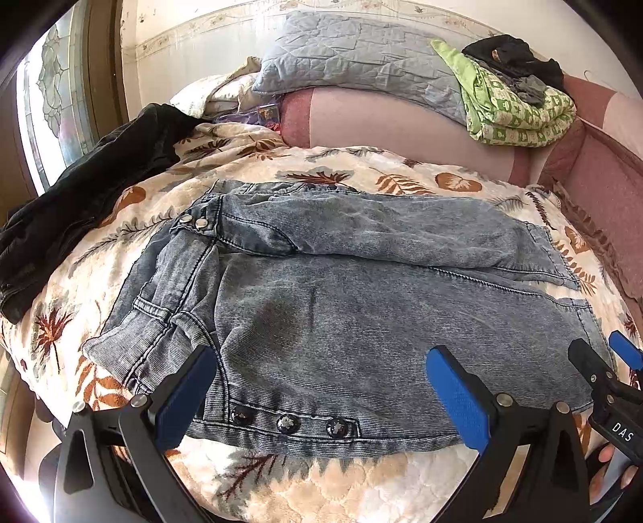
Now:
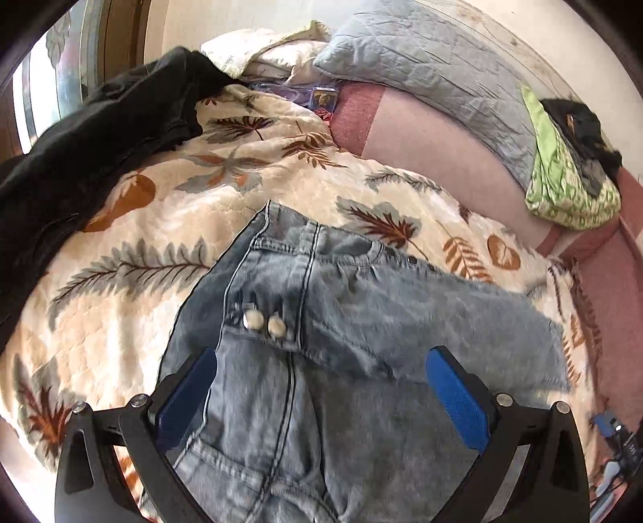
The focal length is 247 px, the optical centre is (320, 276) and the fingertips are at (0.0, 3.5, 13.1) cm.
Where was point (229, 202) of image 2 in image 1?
[190, 184]
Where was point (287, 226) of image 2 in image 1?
[230, 189]
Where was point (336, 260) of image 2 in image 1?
[256, 192]
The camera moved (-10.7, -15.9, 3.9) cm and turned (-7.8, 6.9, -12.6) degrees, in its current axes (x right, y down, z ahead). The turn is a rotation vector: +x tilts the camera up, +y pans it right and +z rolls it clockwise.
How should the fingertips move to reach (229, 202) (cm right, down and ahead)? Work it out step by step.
Same point in image 1: (190, 184)
Lens distortion: too large to triangulate
Depth ≈ 25.6 cm
Right of the camera ≈ -10.3 cm
Down from the camera ≈ -8.4 cm
Offset = (right, down, depth) − fingertips = (-10.3, -8.4, 25.6) − (0.0, 3.5, 13.1) = (-10.3, -11.9, 12.5) cm
Would closing now pinch that exact spot? no
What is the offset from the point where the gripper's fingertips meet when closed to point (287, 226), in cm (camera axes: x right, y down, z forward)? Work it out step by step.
Same point in image 1: (230, 189)
Lens distortion: too large to triangulate
Depth ≈ 27.3 cm
Right of the camera = (x − centre x) × depth / focal length = (287 − 320) × 27.3 / 247 = -3.6 cm
Down from the camera = (y − centre y) × depth / focal length = (226 − 276) × 27.3 / 247 = -5.5 cm
Offset = (right, down, depth) − fingertips = (-3.6, -5.5, 27.3) − (0.0, 3.5, 13.1) = (-3.6, -9.0, 14.2) cm
Would closing now pinch that exact spot? no
